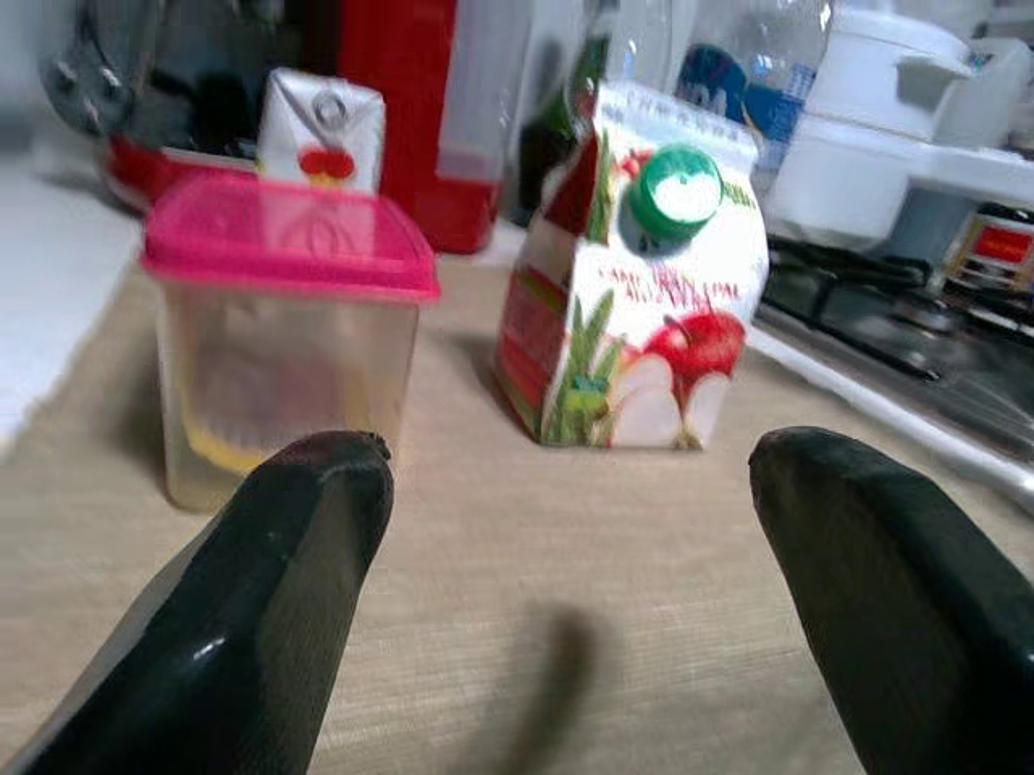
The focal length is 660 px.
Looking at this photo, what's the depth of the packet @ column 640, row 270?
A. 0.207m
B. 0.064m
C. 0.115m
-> A.
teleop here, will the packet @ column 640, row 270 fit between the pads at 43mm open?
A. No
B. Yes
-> A.
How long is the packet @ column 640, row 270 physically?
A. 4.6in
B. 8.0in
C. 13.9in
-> A.
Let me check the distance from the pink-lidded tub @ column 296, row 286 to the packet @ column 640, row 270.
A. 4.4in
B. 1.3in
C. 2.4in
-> A.
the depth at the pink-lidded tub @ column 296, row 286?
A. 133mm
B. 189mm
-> A.
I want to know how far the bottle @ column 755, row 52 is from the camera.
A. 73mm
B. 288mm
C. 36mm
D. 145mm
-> B.
